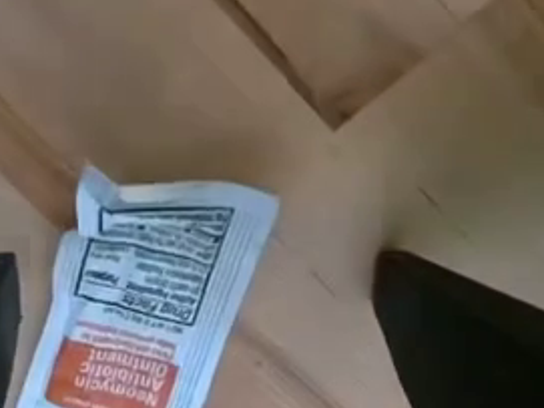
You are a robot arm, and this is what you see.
What depth would a depth sensor at the camera report for pixel <259, 372>?
Maybe 11.6 cm.
Distance of pixel <79, 143> from the lens?
Estimated at 9.6 cm.
Measure how far pixel <412, 260> and pixel <43, 85> are from each other.
6.3 cm
How far does pixel <272, 193> lie from the point of view of this shot?
Around 10.3 cm.
From this vantage point, how far off is pixel <205, 81>?
The camera is 9.5 cm from pixel <205, 81>.
Give the 3D distance separating pixel <205, 81> and pixel <272, 193>.
It comes to 2.0 cm.
Give me the range from the camera to pixel <526, 256>.
Approximately 11.2 cm.
What's the distance to pixel <43, 85> from the camera position?
Its depth is about 9.2 cm.
